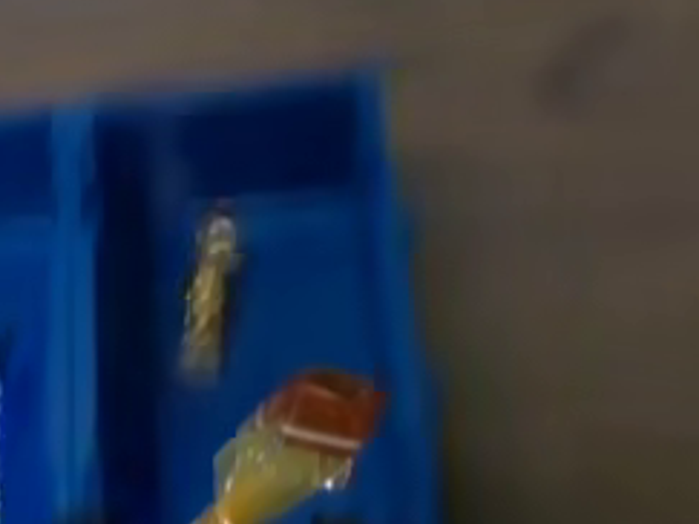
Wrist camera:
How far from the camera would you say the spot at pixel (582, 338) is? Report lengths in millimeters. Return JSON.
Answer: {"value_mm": 351}
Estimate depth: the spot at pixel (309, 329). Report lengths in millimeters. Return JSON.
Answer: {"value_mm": 348}
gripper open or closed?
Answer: can't tell, no gripper fingers clearly visible
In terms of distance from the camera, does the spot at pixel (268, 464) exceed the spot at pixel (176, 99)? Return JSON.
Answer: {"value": false}
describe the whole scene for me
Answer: A blurry close view shows part of a blue divided tray on a brownish surface. One compartment holds a thin, shiny gold-looking item, and a clear-wrapped item with a reddish-brown end and a yellowish part is at the bottom of the frame.
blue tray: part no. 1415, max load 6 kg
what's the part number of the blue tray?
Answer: The blue tray's part number is 1415.
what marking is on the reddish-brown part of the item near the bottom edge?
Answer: a thin pale stripe
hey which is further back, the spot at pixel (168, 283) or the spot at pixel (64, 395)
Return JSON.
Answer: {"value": "spot at pixel (168, 283)"}
